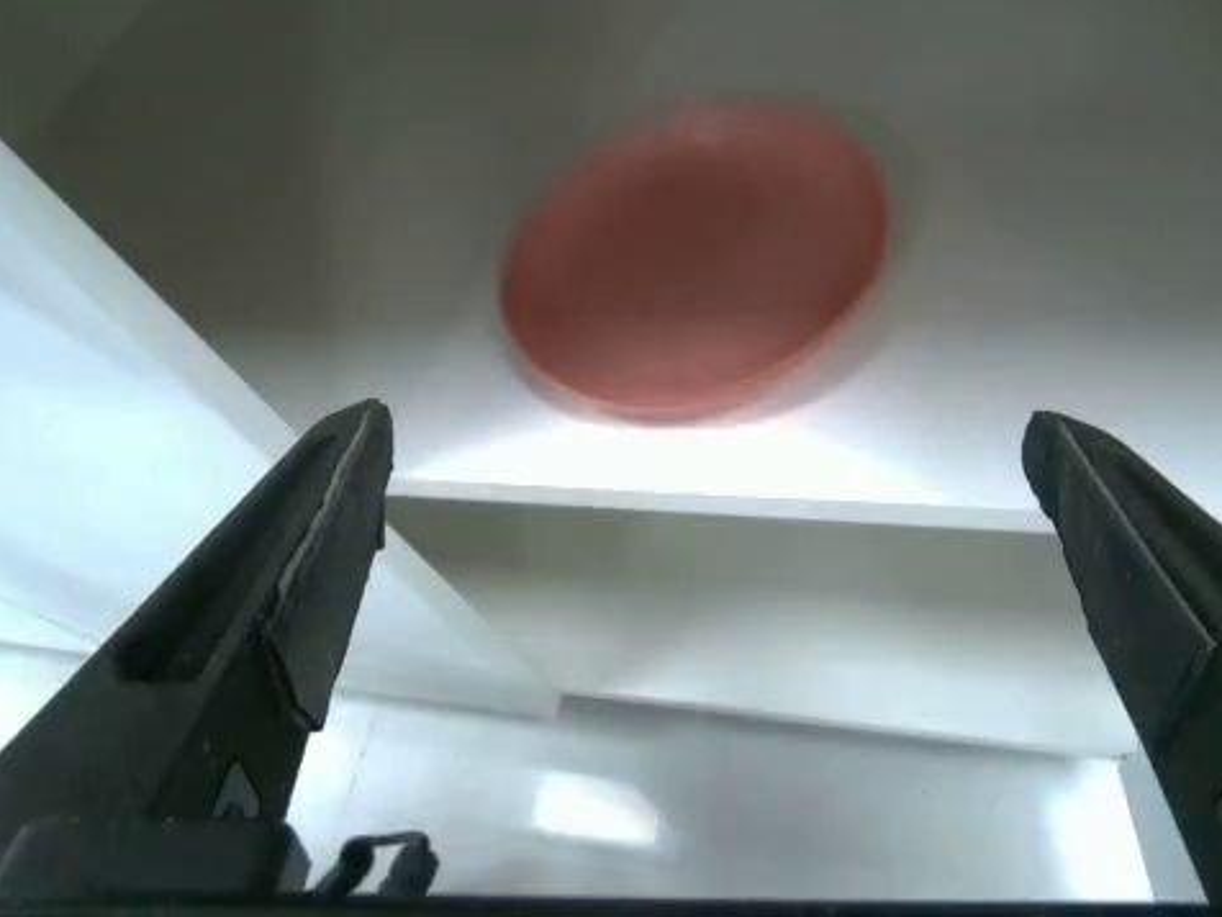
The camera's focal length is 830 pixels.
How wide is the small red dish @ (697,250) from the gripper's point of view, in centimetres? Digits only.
17.0
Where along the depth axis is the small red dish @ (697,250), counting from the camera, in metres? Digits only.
0.376
